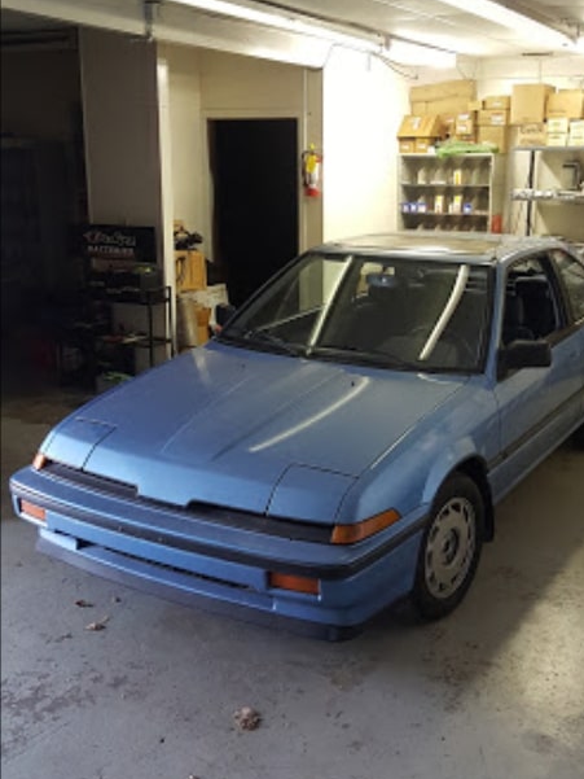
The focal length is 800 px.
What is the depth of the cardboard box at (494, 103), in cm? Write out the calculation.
Edges: (481, 103), (510, 102)
Real size: about 21.5 cm
Apparent size = sqrt((510 - 481)^2 + (103 - 102)^2) = 29 px
Distance from the camera = focal length * real size / apparent size = 800 * 21.5 / 29 = 593.1 cm
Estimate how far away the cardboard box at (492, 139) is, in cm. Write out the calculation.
Edges: (478, 138), (508, 138)
Real size: about 22.3 cm
Apparent size = 508 - 478 = 30 px
Distance from the camera = focal length * real size / apparent size = 800 * 22.3 / 30 = 594.7 cm
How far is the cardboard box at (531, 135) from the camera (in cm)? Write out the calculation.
Edges: (515, 135), (545, 135)
Real size: about 22.0 cm
Apparent size = 545 - 515 = 30 px
Distance from the camera = focal length * real size / apparent size = 800 * 22.0 / 30 = 586.7 cm
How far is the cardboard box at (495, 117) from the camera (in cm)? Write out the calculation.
Edges: (478, 117), (508, 117)
Real size: about 22.5 cm
Apparent size = 508 - 478 = 30 px
Distance from the camera = focal length * real size / apparent size = 800 * 22.5 / 30 = 600.0 cm
